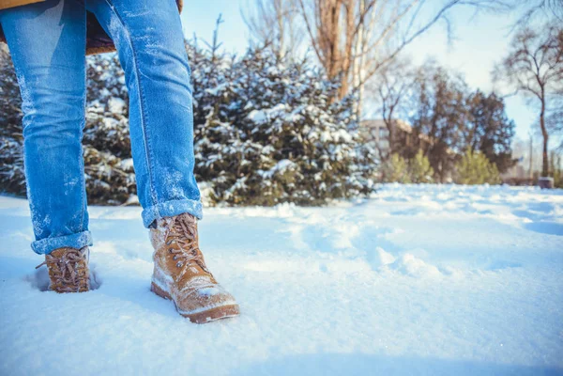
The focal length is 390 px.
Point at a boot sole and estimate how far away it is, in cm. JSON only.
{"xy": [204, 314], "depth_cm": 90.9}
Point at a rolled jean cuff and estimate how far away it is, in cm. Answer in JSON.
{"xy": [62, 242], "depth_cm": 106.6}
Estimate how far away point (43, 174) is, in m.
1.067
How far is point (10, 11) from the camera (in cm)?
107.2
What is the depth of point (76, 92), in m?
1.124
